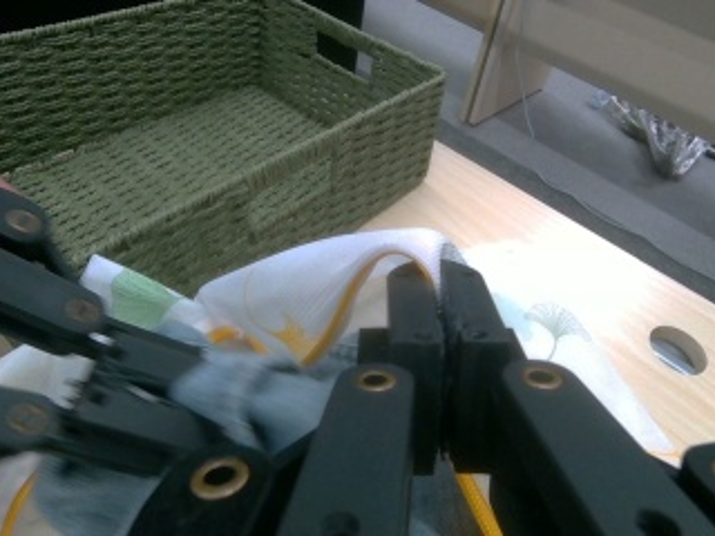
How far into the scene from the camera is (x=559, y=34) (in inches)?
58.46

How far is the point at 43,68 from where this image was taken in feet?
1.394

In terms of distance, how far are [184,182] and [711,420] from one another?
0.493 meters

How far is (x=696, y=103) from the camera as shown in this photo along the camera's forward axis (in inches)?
52.03

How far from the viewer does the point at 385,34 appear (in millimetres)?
2338

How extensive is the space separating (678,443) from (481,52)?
1.585 m

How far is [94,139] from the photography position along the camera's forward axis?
0.493 metres

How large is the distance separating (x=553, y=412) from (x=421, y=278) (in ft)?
0.157

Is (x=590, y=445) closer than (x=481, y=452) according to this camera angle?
Yes

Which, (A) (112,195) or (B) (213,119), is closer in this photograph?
(A) (112,195)

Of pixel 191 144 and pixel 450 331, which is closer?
pixel 450 331

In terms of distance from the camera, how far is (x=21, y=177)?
45.1 cm

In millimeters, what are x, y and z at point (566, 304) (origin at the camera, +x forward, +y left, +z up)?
(419, -185, -33)

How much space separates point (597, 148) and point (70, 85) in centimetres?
189.2

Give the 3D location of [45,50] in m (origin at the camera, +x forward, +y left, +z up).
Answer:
(0.418, 0.259, 0.182)

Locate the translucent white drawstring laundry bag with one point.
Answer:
[329,293]

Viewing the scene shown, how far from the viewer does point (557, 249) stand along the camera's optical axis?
46.8 cm

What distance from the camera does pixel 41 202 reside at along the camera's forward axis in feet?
1.428
